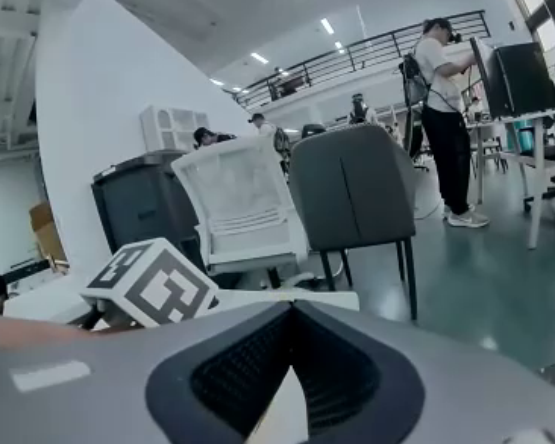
Compute the depth of the surface at (335,99) in camera coordinates.
1: 29.9 feet 2: 52.9 feet 3: 16.9 feet
3

In the actual world, the surface at (96,238) is how far from the surface at (317,90)?
1: 18.6 feet 2: 10.1 feet 3: 63.6 feet 4: 34.4 feet
1

Say the depth of the surface at (317,90).
1: 17.0 feet 2: 27.4 feet
1

Measure how far the surface at (105,279) and the surface at (448,293) are from each other.
1: 1.3 feet 2: 4.1 feet 3: 2.8 feet 4: 1.9 feet
2

Is it the surface at (387,109) or the surface at (448,293) that's closer to the camera?
1: the surface at (448,293) 2: the surface at (387,109)
1

Tell me the distance between the camera and the surface at (96,238).
1: 4.1 feet 2: 2.0 feet 3: 16.0 feet 4: 8.0 feet
1

Need to know if the surface at (105,279) is further from the camera than the surface at (143,61).
1: No 2: Yes
1

